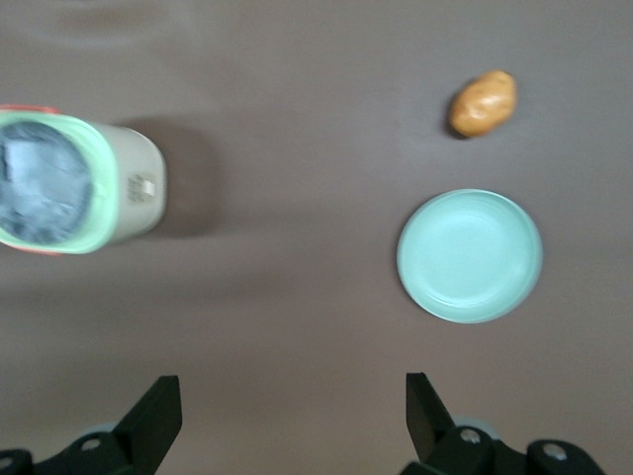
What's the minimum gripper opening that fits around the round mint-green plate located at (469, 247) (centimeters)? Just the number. 20.6
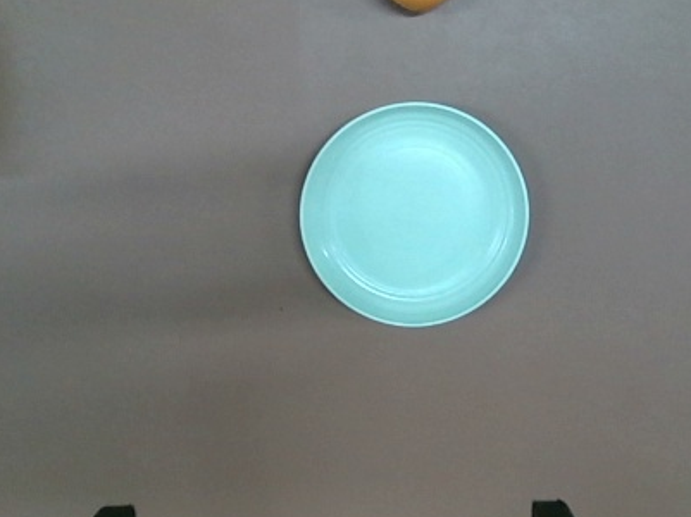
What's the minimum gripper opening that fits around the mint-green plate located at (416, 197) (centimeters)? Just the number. 19.9
